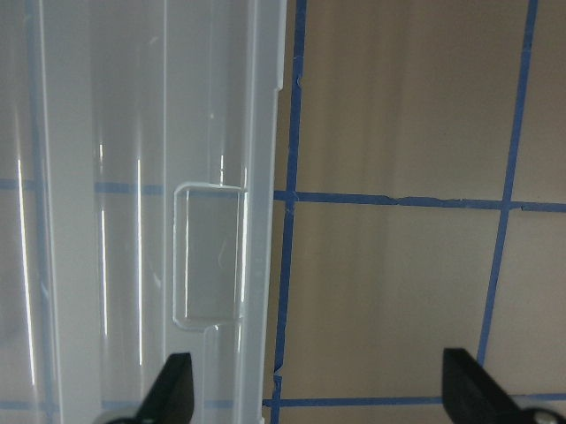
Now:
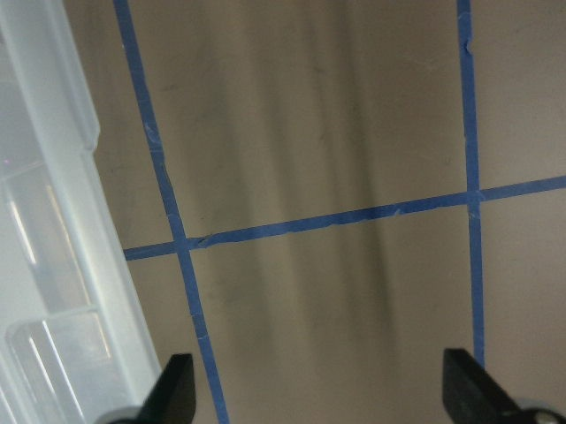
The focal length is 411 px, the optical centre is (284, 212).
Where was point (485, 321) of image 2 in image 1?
[290, 300]
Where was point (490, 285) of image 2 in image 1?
[296, 271]
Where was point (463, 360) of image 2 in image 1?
on the gripper
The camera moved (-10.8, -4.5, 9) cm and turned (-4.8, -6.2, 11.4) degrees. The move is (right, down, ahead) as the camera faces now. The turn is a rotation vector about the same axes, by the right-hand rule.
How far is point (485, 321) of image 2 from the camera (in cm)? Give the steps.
Same point in image 1: (290, 300)
Lens distortion: small
Corrected for the turn = (290, 300) rotated by (4.8, 6.2, -11.4) degrees = (348, 258)
Parallax in x = 348 - 485 = -137 px
Pixels from centre = 348 - 284 = 64 px
Depth = (focal length * move right - pixels from centre * move ahead) / parallax = (411 * (-10.8) - 64 * 9) / (-137) = (-4438.8 - 576) / (-137) = -5014.8 / (-137) = 36.6 cm
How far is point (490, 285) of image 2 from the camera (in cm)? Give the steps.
Same point in image 1: (296, 271)
Lens distortion: small
Corrected for the turn = (296, 271) rotated by (4.8, 6.2, -11.4) degrees = (348, 229)
Parallax in x = 348 - 490 = -142 px
Pixels from centre = 348 - 284 = 64 px
Depth = (focal length * move right - pixels from centre * move ahead) / parallax = (411 * (-10.8) - 64 * 9) / (-142) = (-4438.8 - 576) / (-142) = -5014.8 / (-142) = 35.3 cm
